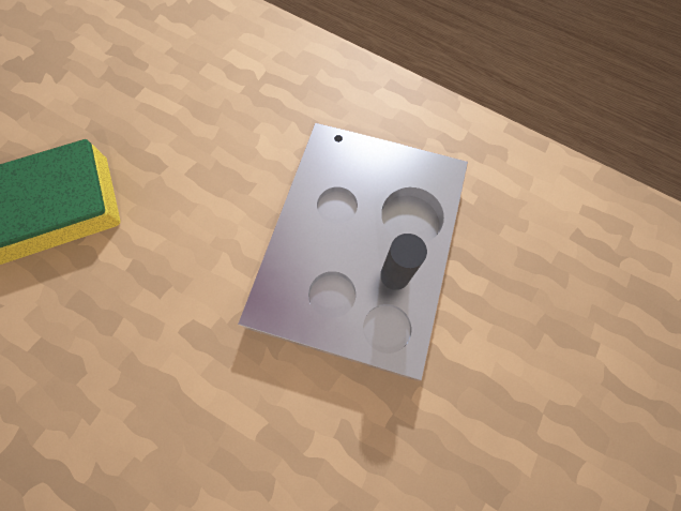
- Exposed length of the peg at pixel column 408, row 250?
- ~5.5 centimeters
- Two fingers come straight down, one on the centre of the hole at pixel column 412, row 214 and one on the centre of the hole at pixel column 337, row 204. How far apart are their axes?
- ~6.0 centimeters
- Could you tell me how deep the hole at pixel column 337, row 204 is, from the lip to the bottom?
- ~0.7 centimeters
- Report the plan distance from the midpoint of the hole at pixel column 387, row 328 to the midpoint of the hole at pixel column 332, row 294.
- ~4.6 centimeters
